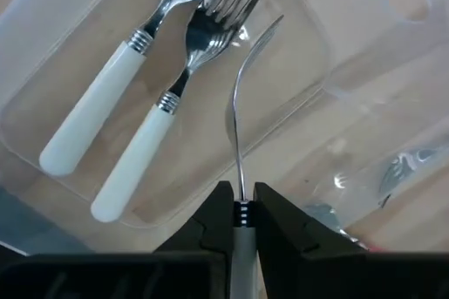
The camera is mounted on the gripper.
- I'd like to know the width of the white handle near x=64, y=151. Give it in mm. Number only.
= 16
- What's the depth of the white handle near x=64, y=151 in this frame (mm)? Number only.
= 150
